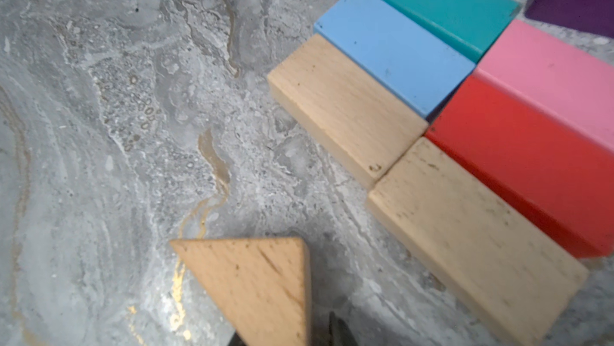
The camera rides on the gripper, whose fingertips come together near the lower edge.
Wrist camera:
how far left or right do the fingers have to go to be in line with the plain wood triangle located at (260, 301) 0.010m left.
